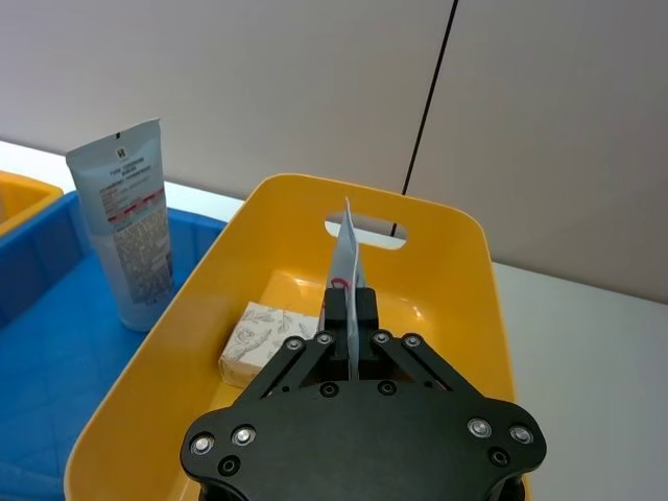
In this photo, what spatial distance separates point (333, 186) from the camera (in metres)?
0.356

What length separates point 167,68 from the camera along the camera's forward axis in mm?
475

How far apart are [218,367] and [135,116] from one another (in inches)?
14.76

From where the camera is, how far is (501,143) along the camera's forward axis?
450 millimetres

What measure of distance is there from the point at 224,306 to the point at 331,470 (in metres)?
0.227

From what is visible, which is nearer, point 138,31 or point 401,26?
point 401,26

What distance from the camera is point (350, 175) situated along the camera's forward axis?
1.670 feet

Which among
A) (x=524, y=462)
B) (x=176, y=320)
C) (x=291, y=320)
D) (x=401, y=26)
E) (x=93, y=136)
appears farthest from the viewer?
(x=93, y=136)

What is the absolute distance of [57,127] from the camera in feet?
1.821

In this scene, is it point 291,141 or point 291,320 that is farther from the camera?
point 291,141

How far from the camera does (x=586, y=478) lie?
1.030ft

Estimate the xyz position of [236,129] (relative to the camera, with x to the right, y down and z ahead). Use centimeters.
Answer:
(-12.2, -14.7, 50.4)

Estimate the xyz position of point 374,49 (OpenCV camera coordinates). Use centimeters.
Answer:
(3.9, -20.5, 42.0)

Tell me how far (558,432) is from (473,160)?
287 millimetres

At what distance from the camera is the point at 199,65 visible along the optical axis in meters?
0.465

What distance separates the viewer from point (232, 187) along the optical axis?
55.1 centimetres

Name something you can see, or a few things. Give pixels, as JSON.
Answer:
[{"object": "blue-grey tube", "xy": [344, 249]}]

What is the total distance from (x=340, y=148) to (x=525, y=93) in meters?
0.206
